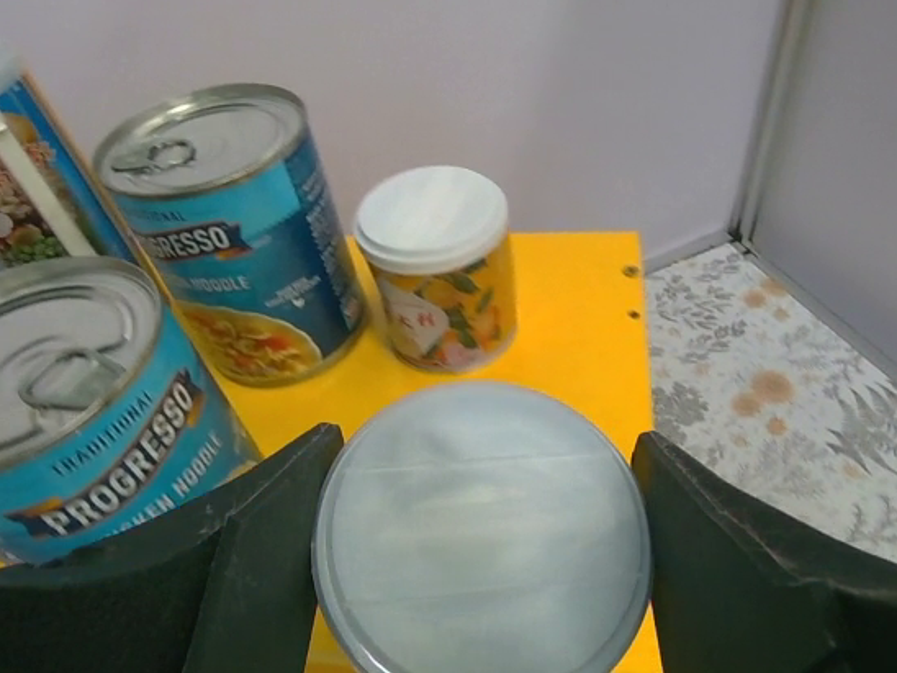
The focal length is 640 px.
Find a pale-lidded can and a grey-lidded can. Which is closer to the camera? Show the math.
Pale-lidded can: pixel (103, 424), depth ≈ 16.7 cm
Grey-lidded can: pixel (211, 172), depth ≈ 24.2 cm
Compare the depths: 16.7 < 24.2
Closer to the camera: pale-lidded can
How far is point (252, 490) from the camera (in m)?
0.100
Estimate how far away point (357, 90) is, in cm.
55.8
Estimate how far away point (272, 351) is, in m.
0.291
